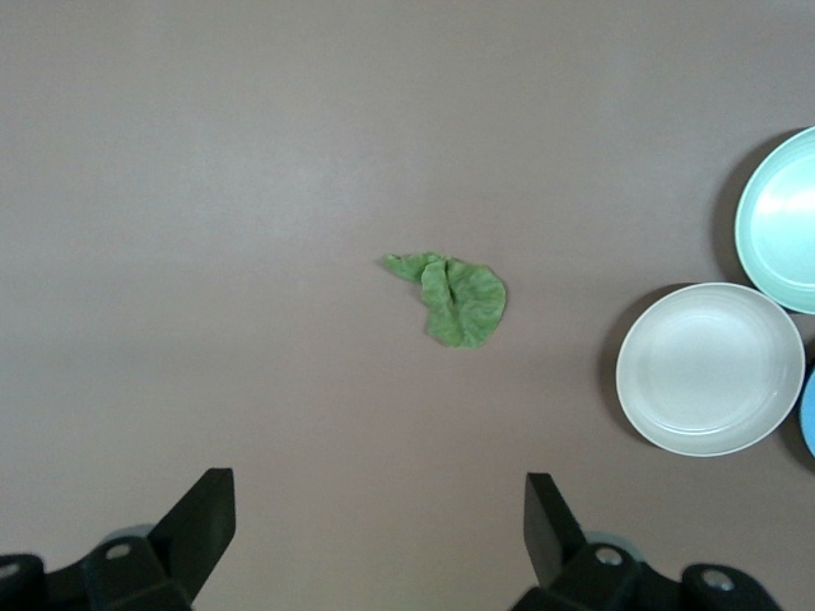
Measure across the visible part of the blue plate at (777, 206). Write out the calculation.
Actual size ≈ 15.4 cm
Opposite edges: (774, 150), (774, 299)
Size in the image = 299 - 150 = 149 px
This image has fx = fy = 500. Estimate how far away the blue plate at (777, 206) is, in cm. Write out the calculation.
Depth = focal length × actual size / size in the image = 500 × 15.4 / 149 = 51.7 cm
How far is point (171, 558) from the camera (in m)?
0.11
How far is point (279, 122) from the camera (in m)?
0.56
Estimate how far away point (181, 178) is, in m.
0.58
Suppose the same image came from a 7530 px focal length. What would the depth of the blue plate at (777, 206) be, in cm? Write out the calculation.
Depth = focal length × actual size / size in the image = 7530 × 15.4 / 149 = 778.3 cm
